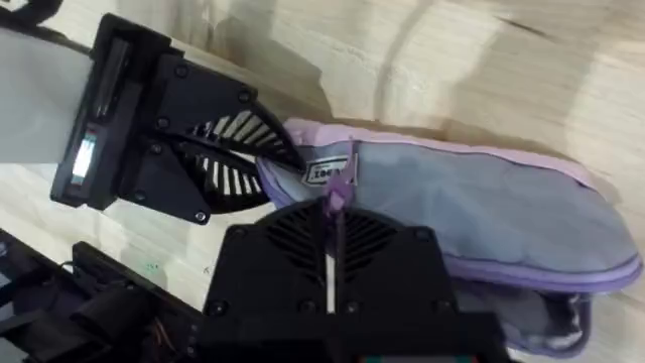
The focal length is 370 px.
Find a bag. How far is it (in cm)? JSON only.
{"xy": [536, 243], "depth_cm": 18.0}
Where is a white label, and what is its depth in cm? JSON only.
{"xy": [328, 166], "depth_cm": 23.8}
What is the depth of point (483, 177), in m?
0.21
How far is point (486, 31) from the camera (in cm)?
22.5
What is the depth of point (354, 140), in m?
0.24
